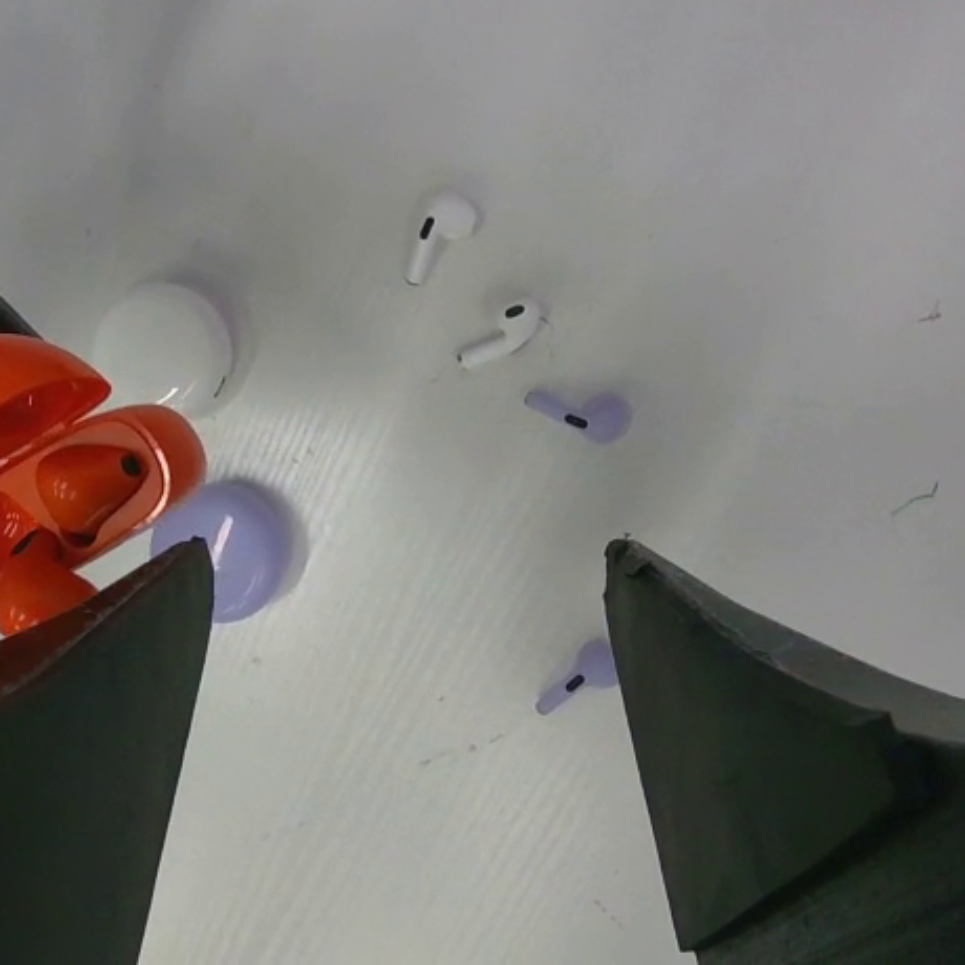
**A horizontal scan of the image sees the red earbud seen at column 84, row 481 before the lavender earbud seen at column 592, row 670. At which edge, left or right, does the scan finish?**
right

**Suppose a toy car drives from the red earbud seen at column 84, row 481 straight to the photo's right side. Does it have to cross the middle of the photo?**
yes

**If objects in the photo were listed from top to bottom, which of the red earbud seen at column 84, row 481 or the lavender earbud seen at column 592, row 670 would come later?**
the lavender earbud

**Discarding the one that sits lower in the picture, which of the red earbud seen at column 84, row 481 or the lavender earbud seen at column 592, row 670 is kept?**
the red earbud

